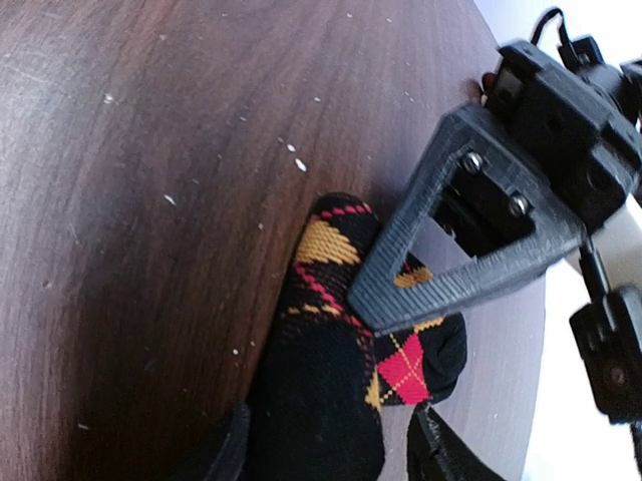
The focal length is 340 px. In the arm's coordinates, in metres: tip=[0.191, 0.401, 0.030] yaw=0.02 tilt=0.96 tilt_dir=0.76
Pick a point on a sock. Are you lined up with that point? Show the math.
Sock: pixel (326, 391)
Spot straight below the gripper: (331, 420)
Error right in the picture ~ -0.013 m
Error up in the picture ~ 0.014 m
Picture right, in the arm's axes = (cos(yaw), sin(yaw)) = (cos(0.02), sin(0.02)) = (1.000, 0.020)
Picture up, in the arm's axes = (-sin(yaw), cos(yaw)) = (-0.020, 1.000)
Move = error right * picture right + error up * picture up = -0.013 * (1.000, 0.020) + 0.014 * (-0.020, 1.000) = (-0.013, 0.014) m
Target = tip + move = (0.191, 0.401) + (-0.013, 0.014) = (0.178, 0.415) m
Length of the move = sqrt((-0.013)**2 + 0.014**2) = 0.019 m
Lined up (within 0.02 m)? 0.019 < 0.02, so yes
